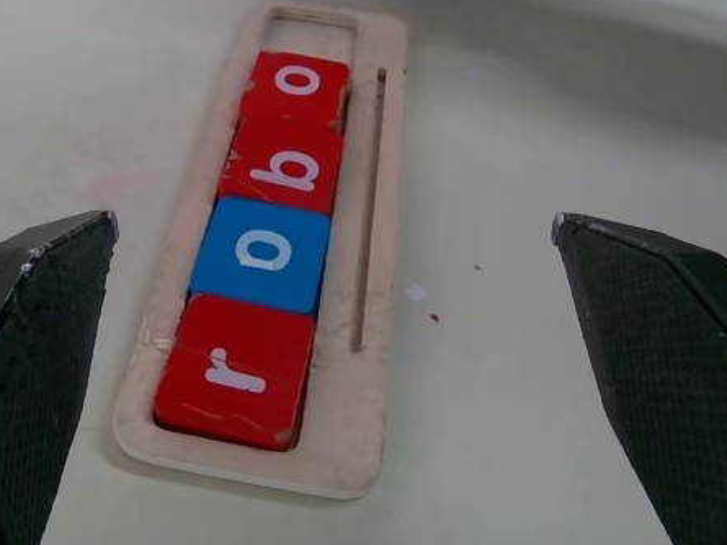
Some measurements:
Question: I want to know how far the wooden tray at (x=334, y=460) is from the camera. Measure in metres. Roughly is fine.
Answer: The depth is 0.13 m.

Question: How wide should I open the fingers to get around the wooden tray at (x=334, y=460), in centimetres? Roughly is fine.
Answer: Close to 6 cm.

